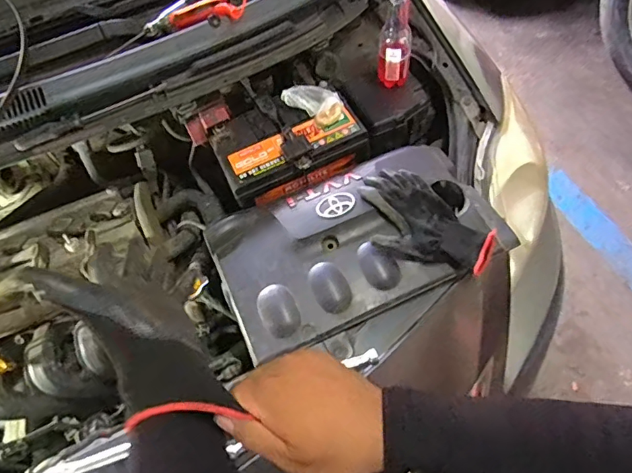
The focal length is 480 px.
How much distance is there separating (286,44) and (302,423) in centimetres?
69.4

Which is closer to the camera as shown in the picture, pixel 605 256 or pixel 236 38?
pixel 236 38

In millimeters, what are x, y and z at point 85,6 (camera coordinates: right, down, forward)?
(-389, -387, 774)

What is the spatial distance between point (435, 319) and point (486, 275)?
0.101 metres

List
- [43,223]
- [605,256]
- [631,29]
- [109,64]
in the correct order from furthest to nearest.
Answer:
[605,256], [631,29], [43,223], [109,64]

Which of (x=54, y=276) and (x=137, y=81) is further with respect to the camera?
(x=137, y=81)

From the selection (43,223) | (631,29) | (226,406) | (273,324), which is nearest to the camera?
(226,406)

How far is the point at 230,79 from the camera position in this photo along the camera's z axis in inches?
32.02

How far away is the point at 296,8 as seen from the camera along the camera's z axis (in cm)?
83.5

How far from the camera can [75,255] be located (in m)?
0.850

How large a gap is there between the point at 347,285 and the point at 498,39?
1669mm

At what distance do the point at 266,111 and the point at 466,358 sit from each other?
1.737 feet

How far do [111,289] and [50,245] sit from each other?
1.758 feet

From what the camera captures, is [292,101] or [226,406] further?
[292,101]

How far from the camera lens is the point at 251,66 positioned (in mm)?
827

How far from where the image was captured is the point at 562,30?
6.509ft

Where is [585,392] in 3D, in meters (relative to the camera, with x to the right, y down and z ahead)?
(0.714, 0.410, 1.333)

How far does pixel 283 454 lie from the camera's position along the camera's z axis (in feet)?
1.105

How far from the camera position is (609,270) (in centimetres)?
147.9

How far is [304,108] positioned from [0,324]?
2.021 ft

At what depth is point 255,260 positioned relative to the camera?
73.3cm

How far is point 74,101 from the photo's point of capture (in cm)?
75.5

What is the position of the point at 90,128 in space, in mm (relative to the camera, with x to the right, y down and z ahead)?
(-367, -176, 766)
